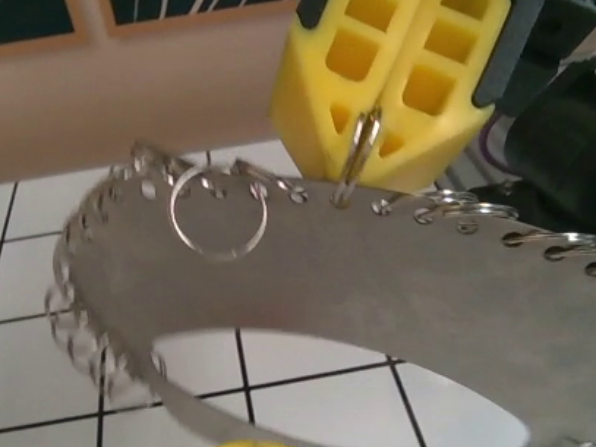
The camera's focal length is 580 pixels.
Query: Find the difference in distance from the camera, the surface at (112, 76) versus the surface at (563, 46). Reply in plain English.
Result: Roughly 0.431 metres.
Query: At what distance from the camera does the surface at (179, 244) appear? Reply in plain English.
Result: Approximately 0.146 metres.
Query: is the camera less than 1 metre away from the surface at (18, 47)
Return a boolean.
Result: true
